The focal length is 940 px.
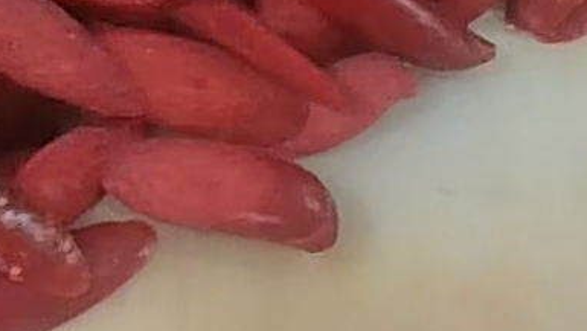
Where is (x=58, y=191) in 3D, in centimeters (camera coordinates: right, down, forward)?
(-8.9, 1.0, 37.6)

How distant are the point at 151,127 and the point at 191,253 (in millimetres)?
55

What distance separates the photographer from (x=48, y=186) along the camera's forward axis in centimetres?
37.4

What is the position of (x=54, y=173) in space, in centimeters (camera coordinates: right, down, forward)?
(-9.1, 0.3, 37.7)

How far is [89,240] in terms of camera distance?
378 millimetres

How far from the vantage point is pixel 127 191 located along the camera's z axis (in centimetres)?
38.4

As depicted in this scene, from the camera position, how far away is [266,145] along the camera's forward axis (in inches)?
15.43

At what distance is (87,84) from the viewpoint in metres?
0.372

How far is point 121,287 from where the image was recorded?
0.377 m

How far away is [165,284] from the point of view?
37.7 centimetres

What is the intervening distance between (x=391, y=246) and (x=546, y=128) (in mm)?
81

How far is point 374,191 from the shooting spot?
379 millimetres

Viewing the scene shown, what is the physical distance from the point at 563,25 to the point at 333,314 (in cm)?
15.4

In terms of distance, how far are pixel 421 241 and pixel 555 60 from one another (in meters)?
0.096

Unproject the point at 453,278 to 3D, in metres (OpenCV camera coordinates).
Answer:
(0.063, 0.044, 0.364)

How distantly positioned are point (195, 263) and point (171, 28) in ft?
0.302

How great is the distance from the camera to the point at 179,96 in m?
0.382

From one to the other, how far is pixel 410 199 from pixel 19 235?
14.9 centimetres
